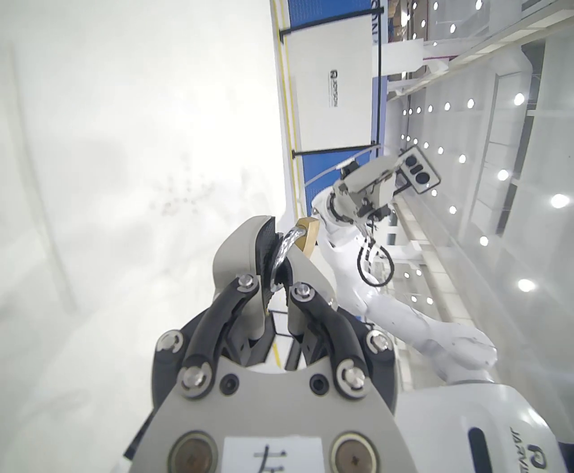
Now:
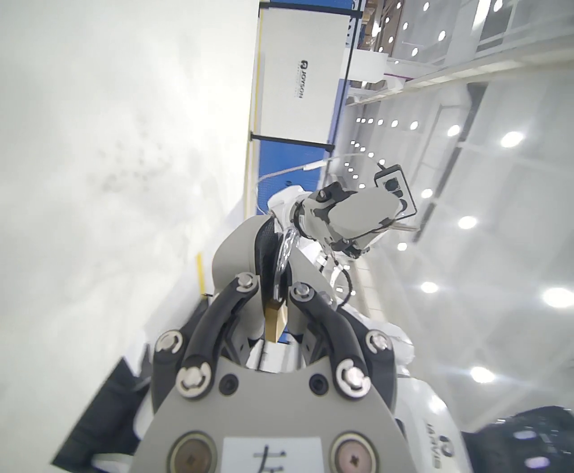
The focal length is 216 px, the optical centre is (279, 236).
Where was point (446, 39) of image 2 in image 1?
[484, 6]
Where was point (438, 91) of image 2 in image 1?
[489, 62]
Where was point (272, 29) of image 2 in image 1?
[296, 51]
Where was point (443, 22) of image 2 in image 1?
out of view
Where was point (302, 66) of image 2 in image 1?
[332, 76]
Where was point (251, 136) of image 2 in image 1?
[293, 154]
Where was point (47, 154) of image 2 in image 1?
[120, 191]
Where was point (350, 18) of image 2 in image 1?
[373, 16]
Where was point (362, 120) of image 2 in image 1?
[409, 111]
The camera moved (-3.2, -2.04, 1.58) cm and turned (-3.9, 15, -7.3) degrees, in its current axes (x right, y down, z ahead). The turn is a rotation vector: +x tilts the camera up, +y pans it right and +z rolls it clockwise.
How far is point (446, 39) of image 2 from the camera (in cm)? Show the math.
Same point in image 1: (484, 6)
Lens distortion: too large to triangulate
Depth by eye ≈ 399.3 cm
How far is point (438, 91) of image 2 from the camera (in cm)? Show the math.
Same point in image 1: (489, 62)
Lens distortion: too large to triangulate
Depth by eye ≈ 485.3 cm
